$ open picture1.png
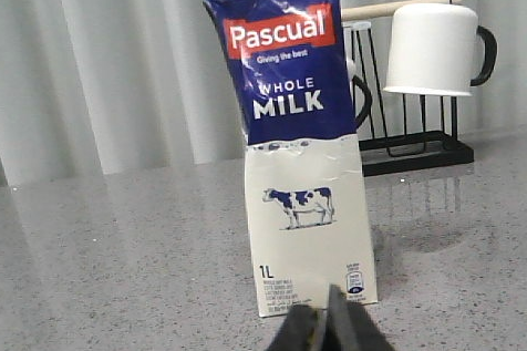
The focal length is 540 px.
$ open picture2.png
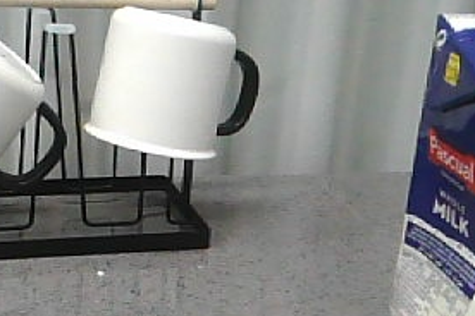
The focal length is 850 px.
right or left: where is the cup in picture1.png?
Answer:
right
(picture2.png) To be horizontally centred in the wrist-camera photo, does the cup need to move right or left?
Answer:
right
